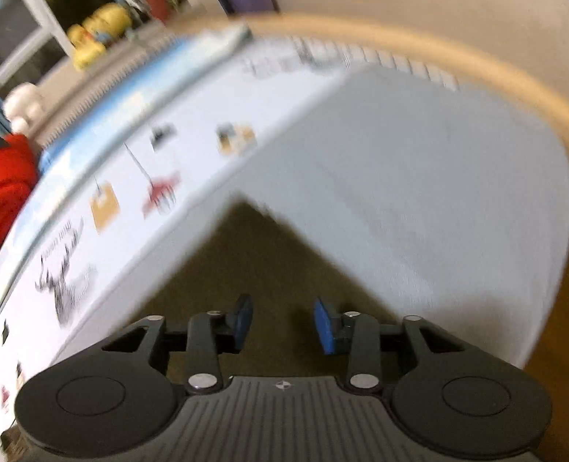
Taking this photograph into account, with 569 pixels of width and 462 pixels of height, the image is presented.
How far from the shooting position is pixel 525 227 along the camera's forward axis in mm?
186

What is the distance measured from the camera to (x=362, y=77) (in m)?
0.37

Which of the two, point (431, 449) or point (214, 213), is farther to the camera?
point (214, 213)

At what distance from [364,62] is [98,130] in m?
0.66

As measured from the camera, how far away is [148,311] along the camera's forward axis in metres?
0.26

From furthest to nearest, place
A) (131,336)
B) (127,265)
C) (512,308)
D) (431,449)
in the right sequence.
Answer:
(127,265) > (512,308) > (131,336) > (431,449)

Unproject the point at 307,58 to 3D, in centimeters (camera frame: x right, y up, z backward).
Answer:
(4.1, 32.6, -44.1)

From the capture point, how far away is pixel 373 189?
258 mm

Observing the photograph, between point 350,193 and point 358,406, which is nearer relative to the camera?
point 358,406

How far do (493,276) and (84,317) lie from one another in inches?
18.08

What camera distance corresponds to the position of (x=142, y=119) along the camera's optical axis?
0.51 metres

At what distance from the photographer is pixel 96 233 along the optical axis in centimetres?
35.3

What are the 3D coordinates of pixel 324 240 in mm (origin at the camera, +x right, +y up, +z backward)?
(36, -9, -243)

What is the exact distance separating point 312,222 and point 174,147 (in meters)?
0.28

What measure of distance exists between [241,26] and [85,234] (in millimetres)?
656

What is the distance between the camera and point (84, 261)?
1.085ft

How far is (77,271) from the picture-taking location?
1.067 feet
